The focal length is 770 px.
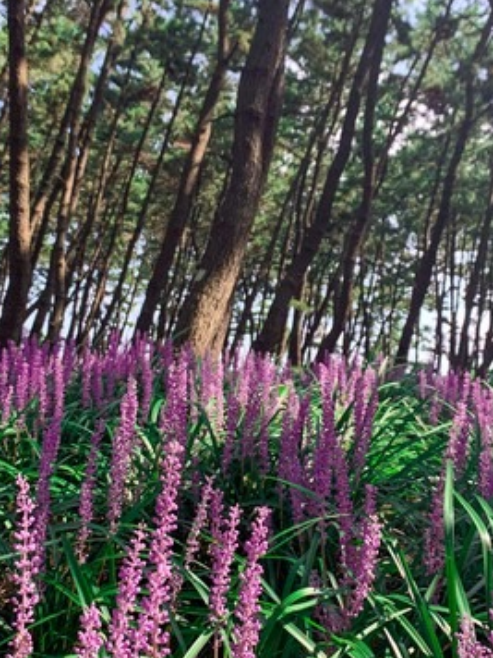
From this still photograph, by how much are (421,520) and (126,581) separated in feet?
6.14

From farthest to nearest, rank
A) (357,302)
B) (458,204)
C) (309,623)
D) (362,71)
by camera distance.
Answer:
(357,302), (458,204), (362,71), (309,623)

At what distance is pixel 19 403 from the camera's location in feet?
13.2

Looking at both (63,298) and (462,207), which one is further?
(462,207)

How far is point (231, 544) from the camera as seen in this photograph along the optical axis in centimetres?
170

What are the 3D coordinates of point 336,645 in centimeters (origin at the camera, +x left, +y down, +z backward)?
(-24, 83, -209)

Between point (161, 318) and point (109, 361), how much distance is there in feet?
74.7

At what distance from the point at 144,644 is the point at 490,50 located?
71.8 ft

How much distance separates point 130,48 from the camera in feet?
71.7

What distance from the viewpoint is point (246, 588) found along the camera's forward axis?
5.08 ft

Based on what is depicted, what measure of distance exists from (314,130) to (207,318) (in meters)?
18.6

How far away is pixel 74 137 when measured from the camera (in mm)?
16772

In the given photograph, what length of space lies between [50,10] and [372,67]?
10052 mm

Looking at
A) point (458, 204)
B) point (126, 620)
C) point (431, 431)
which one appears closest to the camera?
point (126, 620)

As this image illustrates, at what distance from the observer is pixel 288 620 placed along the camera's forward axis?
2247 millimetres

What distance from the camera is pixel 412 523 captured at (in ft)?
10.2

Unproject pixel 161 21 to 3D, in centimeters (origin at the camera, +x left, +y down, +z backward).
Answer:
(233, -843, -2089)

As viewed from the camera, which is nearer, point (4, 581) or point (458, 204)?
point (4, 581)

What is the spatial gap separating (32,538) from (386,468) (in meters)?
2.30

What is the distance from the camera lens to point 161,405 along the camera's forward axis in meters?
4.32

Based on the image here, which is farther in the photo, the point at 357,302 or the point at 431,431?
the point at 357,302

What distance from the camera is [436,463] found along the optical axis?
3.68 metres

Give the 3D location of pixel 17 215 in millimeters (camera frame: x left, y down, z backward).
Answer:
(2388, -1197, -8219)
